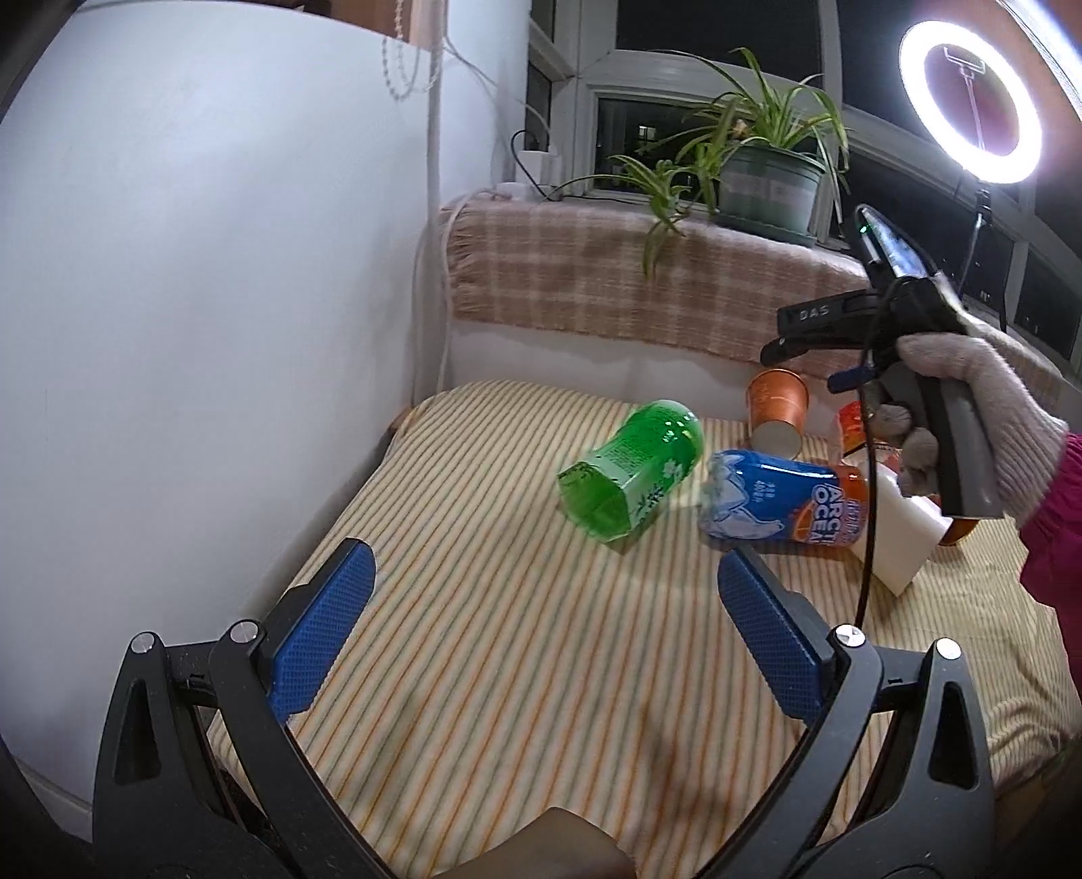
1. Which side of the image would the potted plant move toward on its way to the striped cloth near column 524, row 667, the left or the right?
left
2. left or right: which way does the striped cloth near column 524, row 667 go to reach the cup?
right
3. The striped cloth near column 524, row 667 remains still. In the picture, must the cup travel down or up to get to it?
down
